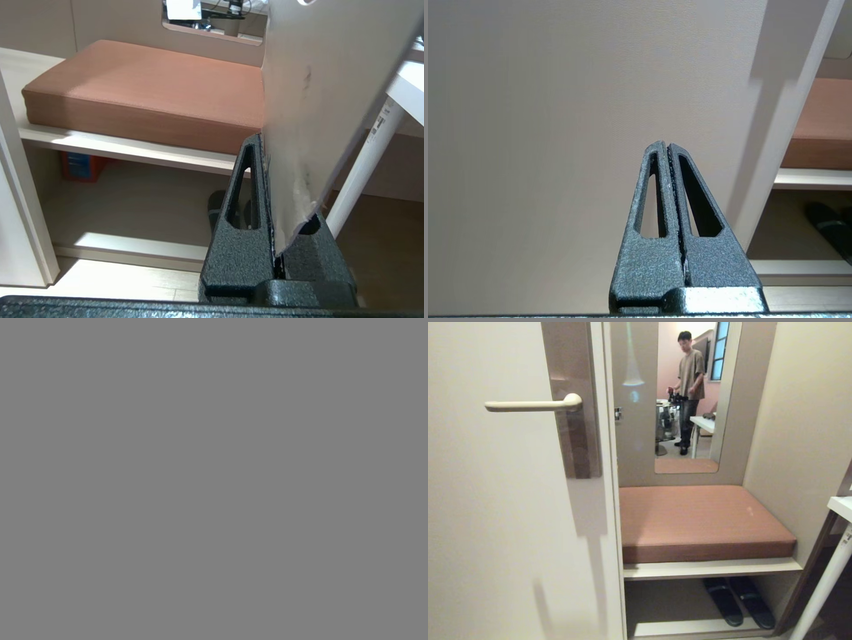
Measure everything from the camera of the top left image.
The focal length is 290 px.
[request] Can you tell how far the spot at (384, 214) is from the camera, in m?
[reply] I'd say 1.144 m.
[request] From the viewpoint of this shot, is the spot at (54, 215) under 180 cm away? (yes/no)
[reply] Yes.
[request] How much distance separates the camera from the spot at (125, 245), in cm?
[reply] I'd say 84.3 cm.
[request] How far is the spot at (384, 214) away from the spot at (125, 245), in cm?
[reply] About 103.1 cm.
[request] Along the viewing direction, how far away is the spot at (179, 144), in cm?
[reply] Its depth is about 66.7 cm.
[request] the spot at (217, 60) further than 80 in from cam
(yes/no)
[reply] No.
